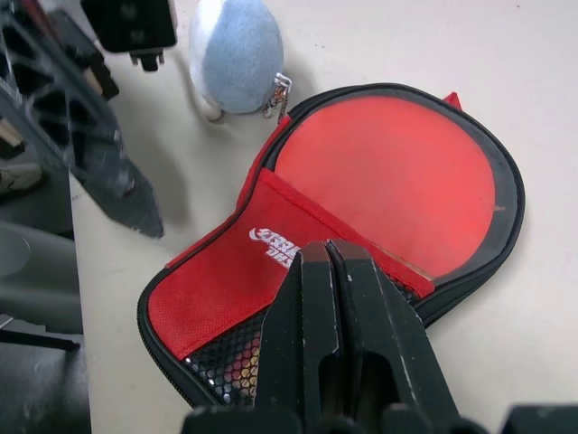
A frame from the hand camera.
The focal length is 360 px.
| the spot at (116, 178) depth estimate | 12.9 centimeters. |
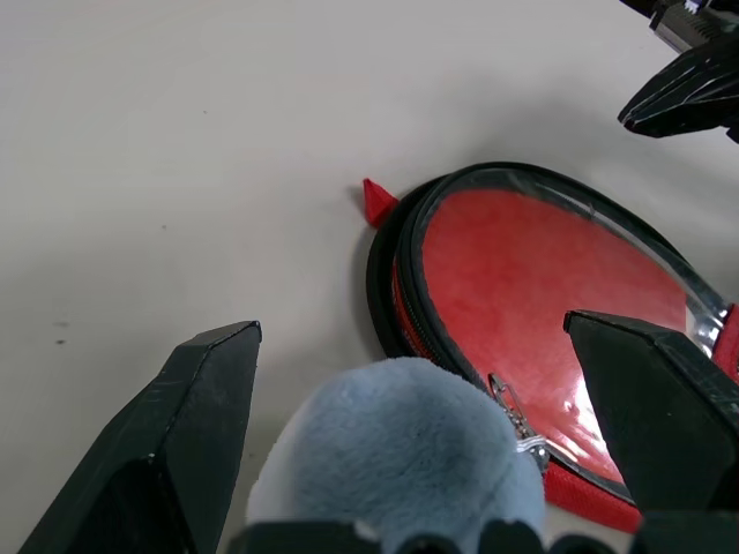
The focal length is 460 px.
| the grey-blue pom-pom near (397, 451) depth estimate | 9.4 centimeters. |
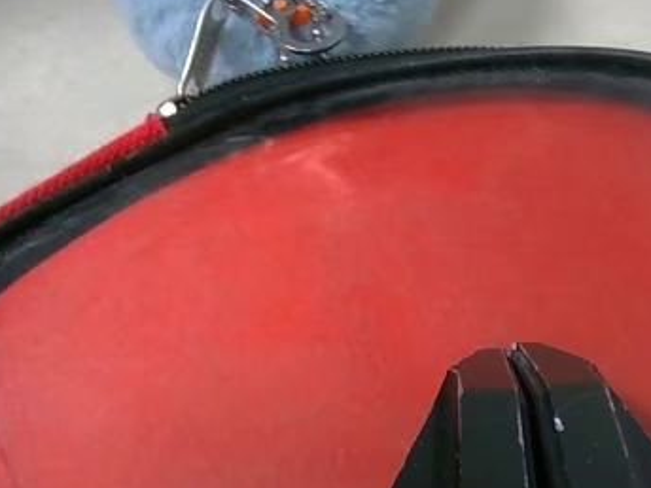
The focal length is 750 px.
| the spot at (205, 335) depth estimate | 11.6 centimeters. |
